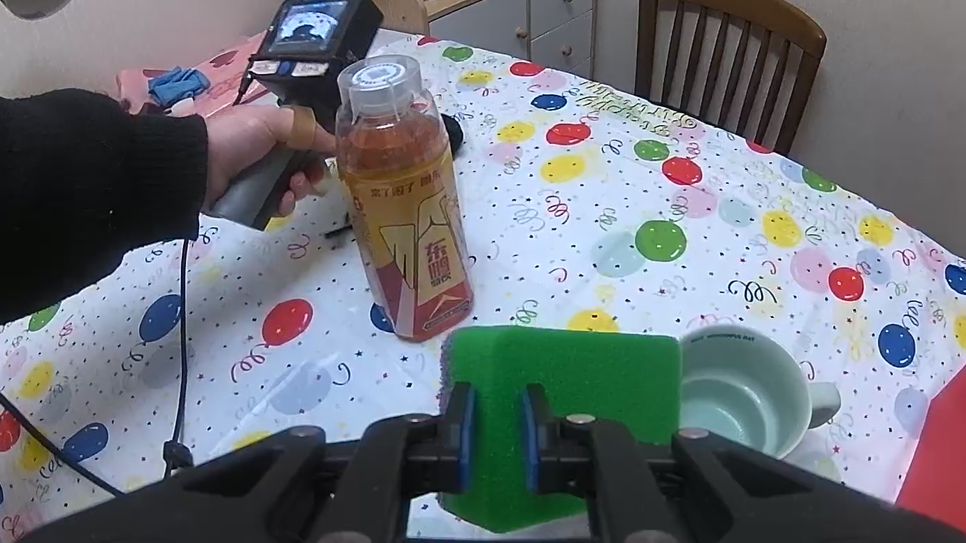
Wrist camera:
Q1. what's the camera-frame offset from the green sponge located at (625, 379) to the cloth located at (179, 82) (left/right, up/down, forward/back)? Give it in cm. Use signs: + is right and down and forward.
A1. [-54.1, -33.2, 49.9]

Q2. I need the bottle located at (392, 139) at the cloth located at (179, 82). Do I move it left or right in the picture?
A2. left

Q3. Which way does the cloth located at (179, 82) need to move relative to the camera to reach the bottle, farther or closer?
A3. closer

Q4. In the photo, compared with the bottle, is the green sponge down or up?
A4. down

